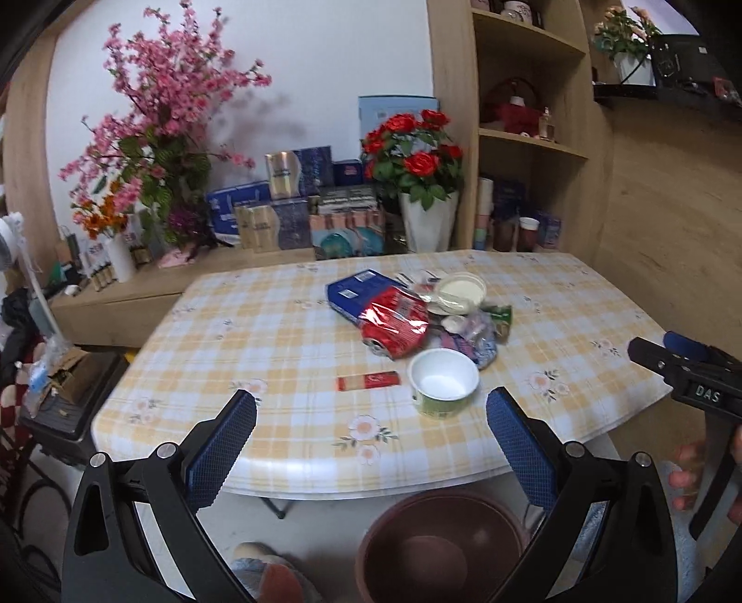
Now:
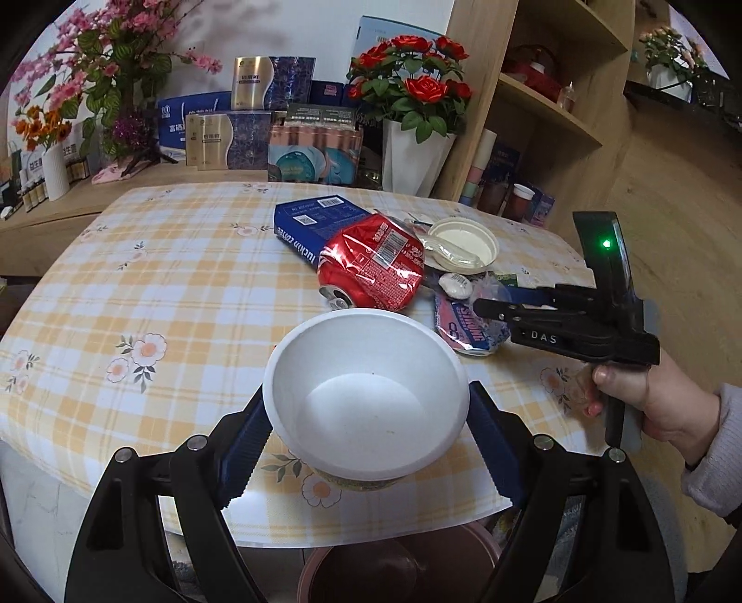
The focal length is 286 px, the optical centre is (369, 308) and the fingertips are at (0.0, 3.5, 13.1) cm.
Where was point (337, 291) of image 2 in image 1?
[373, 341]
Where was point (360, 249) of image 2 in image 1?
[385, 311]
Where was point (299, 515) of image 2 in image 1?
[354, 471]
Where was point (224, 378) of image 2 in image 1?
[308, 399]
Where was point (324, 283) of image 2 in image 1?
[365, 336]
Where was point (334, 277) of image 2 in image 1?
[371, 332]
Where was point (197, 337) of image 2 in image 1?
[287, 378]
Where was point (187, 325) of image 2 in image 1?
[278, 371]
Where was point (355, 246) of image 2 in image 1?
[381, 309]
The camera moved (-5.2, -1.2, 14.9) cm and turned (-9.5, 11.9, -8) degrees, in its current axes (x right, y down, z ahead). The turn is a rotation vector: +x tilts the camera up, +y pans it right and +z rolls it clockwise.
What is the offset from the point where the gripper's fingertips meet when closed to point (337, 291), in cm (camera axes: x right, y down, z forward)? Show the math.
In image 1: (373, 341)
Lens distortion: small
Without the rotation = (373, 341) rotated by (9.5, -11.9, 8) degrees = (312, 290)
Shift in x = 312 - 337 = -25 px
Pixels from centre = 312 - 369 = -57 px
Depth = (focal length · move right - pixels from centre · move ahead) / shift = (286 · (-5.2) - (-57) · 14.9) / (-25) = (-1487.2 - (-849.3)) / (-25) = -637.9 / (-25) = 25.5 cm
Right of the camera = (x - centre x) · depth / focal length = (337 - 369) · 25.5 / 286 = -2.9 cm
Down from the camera = (y - centre y) · depth / focal length = (291 - 308) · 25.5 / 286 = -1.5 cm
Offset = (right, down, depth) - fingertips = (-2.9, -1.5, 25.5) - (0.0, 3.5, 13.1) = (-2.9, -5.0, 12.4) cm
Would the fingertips close on that exact spot? no
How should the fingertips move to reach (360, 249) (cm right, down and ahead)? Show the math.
In image 1: (385, 311)
Lens distortion: small
Without the rotation = (385, 311) rotated by (9.5, -11.9, 8) degrees = (328, 261)
Shift in x = 328 - 360 = -32 px
Pixels from centre = 328 - 369 = -41 px
Depth = (focal length · move right - pixels from centre · move ahead) / shift = (286 · (-5.2) - (-41) · 14.9) / (-32) = (-1487.2 - (-610.9)) / (-32) = -876.3 / (-32) = 27.4 cm
Right of the camera = (x - centre x) · depth / focal length = (360 - 369) · 27.4 / 286 = -0.9 cm
Down from the camera = (y - centre y) · depth / focal length = (249 - 308) · 27.4 / 286 = -5.7 cm
Offset = (right, down, depth) - fingertips = (-0.9, -5.7, 27.4) - (0.0, 3.5, 13.1) = (-0.9, -9.2, 14.3) cm
Would the fingertips close on that exact spot? no
